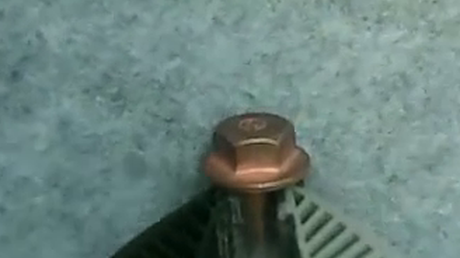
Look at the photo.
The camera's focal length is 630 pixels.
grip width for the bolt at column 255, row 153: 2 cm
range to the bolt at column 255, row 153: 11 cm
